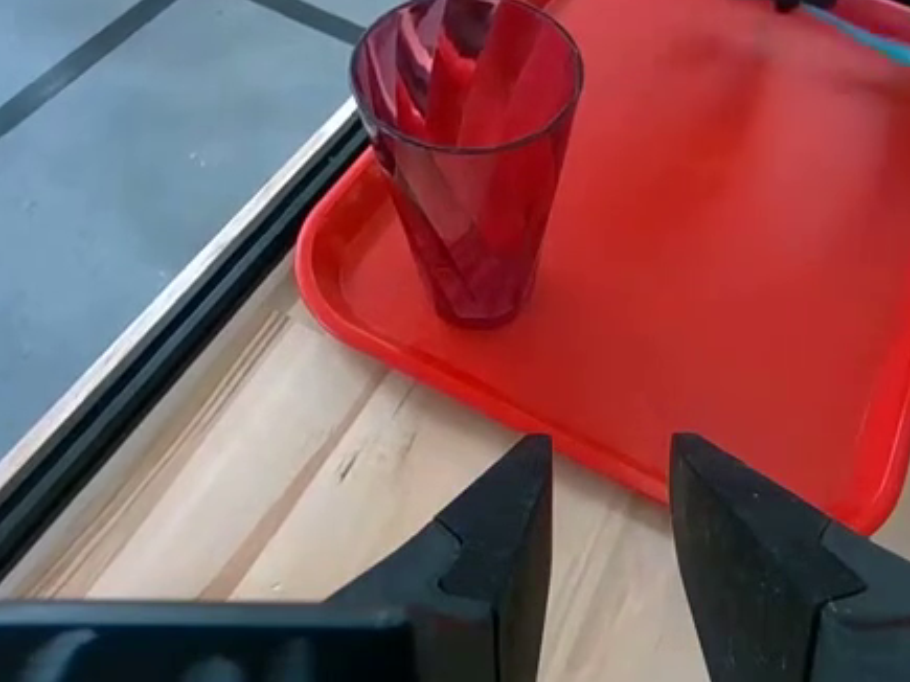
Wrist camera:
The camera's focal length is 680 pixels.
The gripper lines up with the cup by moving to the left.
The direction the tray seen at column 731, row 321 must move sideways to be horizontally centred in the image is left.
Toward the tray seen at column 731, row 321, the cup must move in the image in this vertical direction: down.
